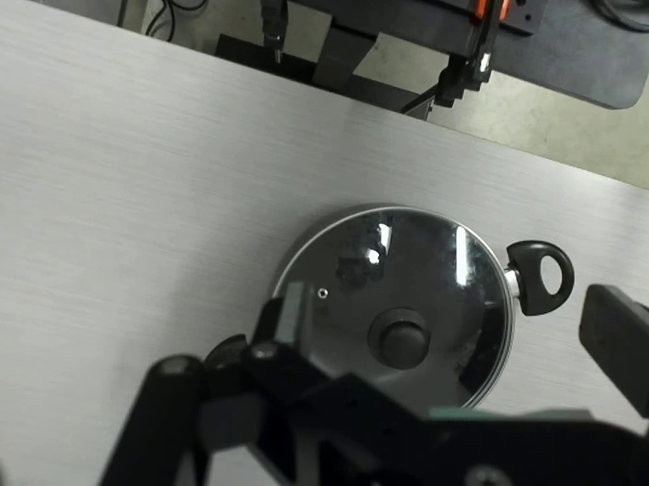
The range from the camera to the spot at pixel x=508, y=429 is 9.2 cm.
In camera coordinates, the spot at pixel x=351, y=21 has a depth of 50.3 cm.
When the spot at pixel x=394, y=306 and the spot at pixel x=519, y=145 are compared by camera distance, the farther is the spot at pixel x=519, y=145.
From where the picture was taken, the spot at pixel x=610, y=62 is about 51.3 cm away.
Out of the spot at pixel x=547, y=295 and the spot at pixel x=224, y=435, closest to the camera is the spot at pixel x=224, y=435.
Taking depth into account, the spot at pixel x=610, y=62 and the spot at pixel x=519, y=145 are 101.5 cm apart.
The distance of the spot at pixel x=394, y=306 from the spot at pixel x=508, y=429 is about 39.6 cm.
